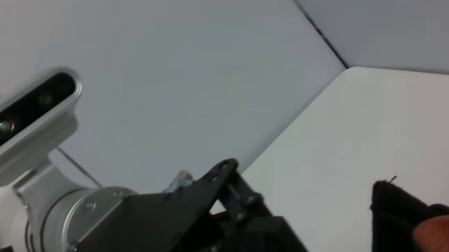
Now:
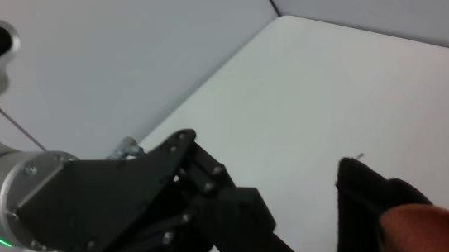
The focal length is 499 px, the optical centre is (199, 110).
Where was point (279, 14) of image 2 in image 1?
[346, 67]
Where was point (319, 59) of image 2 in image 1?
[389, 106]
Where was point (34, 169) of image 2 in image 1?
[94, 205]
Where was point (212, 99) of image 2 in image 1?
[282, 154]
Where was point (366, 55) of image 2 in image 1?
[438, 97]
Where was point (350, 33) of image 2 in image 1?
[419, 77]
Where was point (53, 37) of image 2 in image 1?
[128, 103]
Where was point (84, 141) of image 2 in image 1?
hidden
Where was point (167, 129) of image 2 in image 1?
hidden
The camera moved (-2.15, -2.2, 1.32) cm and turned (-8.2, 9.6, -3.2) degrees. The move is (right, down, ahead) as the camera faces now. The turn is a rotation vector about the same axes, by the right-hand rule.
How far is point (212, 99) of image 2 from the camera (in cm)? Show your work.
In image 1: (282, 154)
Lens distortion: small
Corrected for the turn = (282, 154) rotated by (8.2, -9.6, 3.2) degrees = (197, 84)
Shift in x = 197 - 212 = -15 px
Pixels from centre = 197 - 199 = -2 px
Depth = (focal length * move right - pixels from centre * move ahead) / shift = (499 * (-2.15) - (-2) * 1.32) / (-15) = (-1072.85 - (-2.64)) / (-15) = -1070.21 / (-15) = 71.3 cm
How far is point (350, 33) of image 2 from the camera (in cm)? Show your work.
In image 1: (419, 77)
Lens distortion: small
Corrected for the turn = (419, 77) rotated by (8.2, -9.6, 3.2) degrees = (331, 18)
Shift in x = 331 - 350 = -19 px
Pixels from centre = 331 - 199 = 132 px
Depth = (focal length * move right - pixels from centre * move ahead) / shift = (499 * (-2.15) - 132 * 1.32) / (-19) = (-1072.85 - 174.24) / (-19) = -1247.09 / (-19) = 65.6 cm
